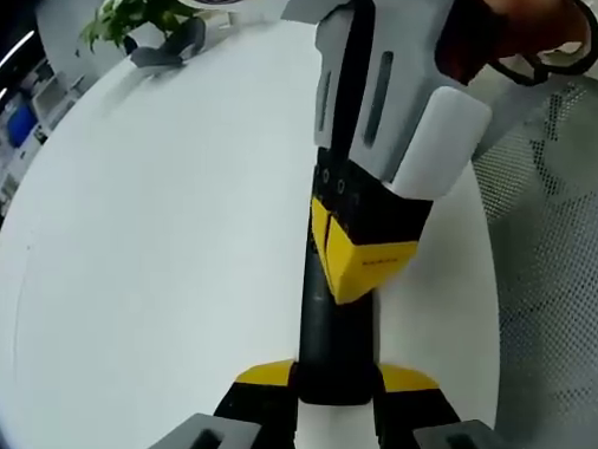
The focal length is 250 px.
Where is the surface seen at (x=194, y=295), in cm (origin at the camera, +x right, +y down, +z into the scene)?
(-7.0, 4.5, 15.0)

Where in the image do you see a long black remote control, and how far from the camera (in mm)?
(336, 331), 109 mm

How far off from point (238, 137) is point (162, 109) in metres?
0.17

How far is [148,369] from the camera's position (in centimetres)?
12.8

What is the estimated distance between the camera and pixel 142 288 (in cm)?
15.8

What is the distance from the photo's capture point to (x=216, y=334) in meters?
0.14

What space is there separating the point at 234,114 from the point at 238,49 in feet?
0.80

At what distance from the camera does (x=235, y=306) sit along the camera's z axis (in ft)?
0.47

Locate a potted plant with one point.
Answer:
[137, 4]

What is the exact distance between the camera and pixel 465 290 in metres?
0.12

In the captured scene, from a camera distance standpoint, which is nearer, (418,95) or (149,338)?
(418,95)

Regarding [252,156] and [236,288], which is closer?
[236,288]

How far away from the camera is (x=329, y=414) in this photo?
104mm

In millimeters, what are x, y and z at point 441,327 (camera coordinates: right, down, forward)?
(80, 59, 117)

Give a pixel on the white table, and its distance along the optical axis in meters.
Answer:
(160, 266), 0.165 meters

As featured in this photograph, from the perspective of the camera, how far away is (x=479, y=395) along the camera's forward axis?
90mm

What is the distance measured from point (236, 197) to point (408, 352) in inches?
6.09

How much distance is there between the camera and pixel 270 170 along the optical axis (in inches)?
7.58

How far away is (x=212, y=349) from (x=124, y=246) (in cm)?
12.4

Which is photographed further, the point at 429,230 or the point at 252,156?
the point at 252,156
